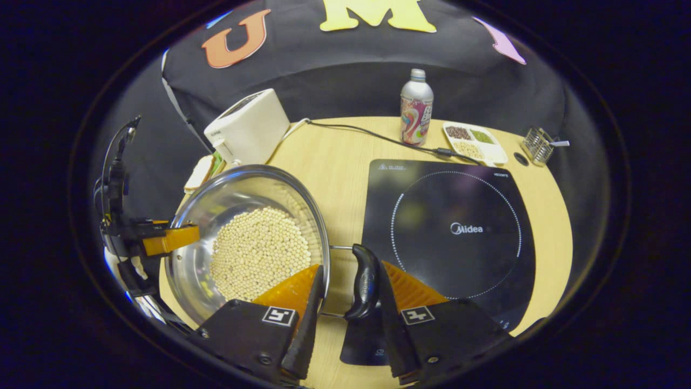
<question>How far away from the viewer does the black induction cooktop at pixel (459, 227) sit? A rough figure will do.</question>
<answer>around 19 cm</answer>
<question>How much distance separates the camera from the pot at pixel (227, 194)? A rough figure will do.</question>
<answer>around 22 cm</answer>
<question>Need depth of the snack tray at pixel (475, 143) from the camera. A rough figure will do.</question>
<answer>around 32 cm</answer>
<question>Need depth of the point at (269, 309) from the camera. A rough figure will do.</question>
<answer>around 7 cm</answer>
